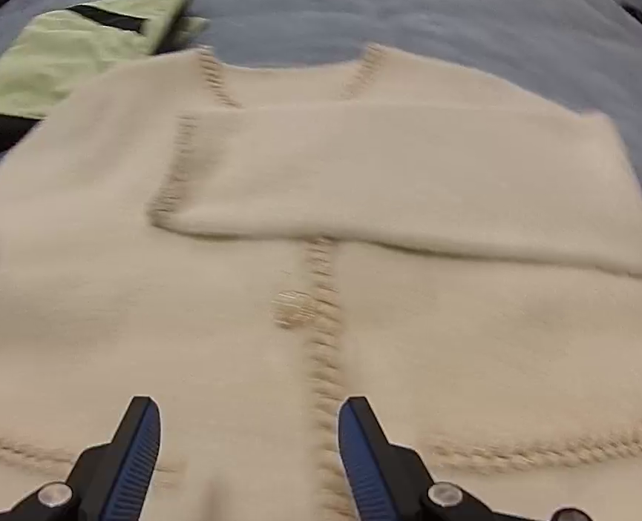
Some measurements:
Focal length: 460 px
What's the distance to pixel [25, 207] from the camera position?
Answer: 31 cm from the camera.
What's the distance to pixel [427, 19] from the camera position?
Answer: 54 cm from the camera.
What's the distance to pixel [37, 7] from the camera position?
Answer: 76 cm from the camera.
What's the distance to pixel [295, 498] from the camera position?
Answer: 17 cm from the camera.
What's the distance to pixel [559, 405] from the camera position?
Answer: 21 cm from the camera.
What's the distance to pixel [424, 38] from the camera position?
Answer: 50 cm from the camera.
